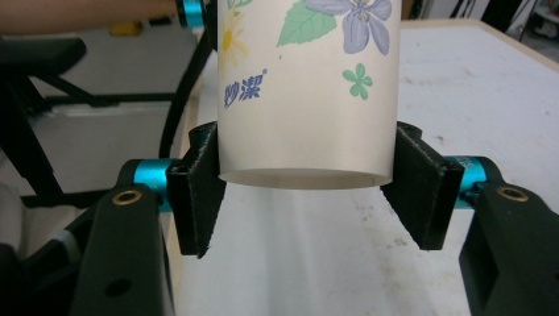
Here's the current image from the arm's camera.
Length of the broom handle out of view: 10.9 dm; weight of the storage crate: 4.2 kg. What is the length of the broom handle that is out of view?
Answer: The broom handle is 10.9 dm long.
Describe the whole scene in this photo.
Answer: A gripper with two dark padded jaws holds a white cylinder decorated with flowers and leaves above a whitish table with some marks on it. To the left, beyond the table's edge, there is a grey floor with dark frame-like parts, and part of an arm shows at the top left.
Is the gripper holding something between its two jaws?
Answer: Yes, the two jaws are gripping a pale cylindrical object.
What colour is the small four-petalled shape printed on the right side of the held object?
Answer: Green
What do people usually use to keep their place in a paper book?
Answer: A bookmark
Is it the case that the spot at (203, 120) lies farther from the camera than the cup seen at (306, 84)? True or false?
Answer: True
